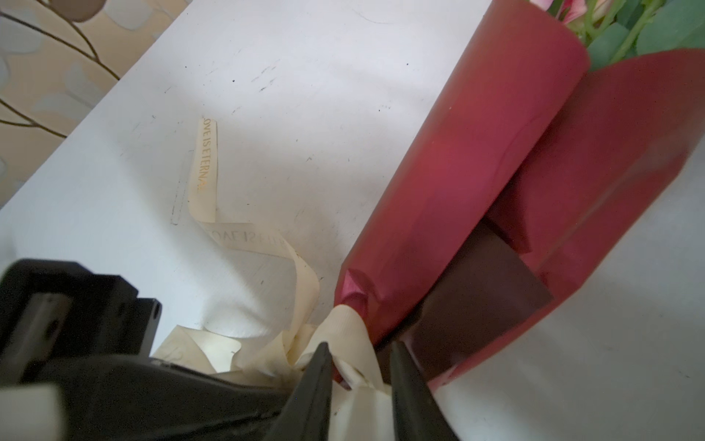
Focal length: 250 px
please estimate depth for the cream printed ribbon located at (206, 171)
[centimeters]
27.3
distance camera the shiny red wrapping sheet located at (476, 171)
[centimeters]
11.1
quick check: the spot at pixel (407, 387) or the spot at pixel (141, 247) closer to cam?
spot at pixel (407, 387)
Depth check: which is nearer the camera, the spot at pixel (133, 220) or the spot at pixel (423, 290)?
spot at pixel (423, 290)
Let me know the depth of the spot at pixel (609, 152). [centimeters]
10.7
Please tell me the depth of the spot at pixel (458, 100) as seen from the camera. [centimeters]
12.3
how far the spot at pixel (133, 220) from the shiny red wrapping sheet located at (476, 171)
[centimeters]
36.0
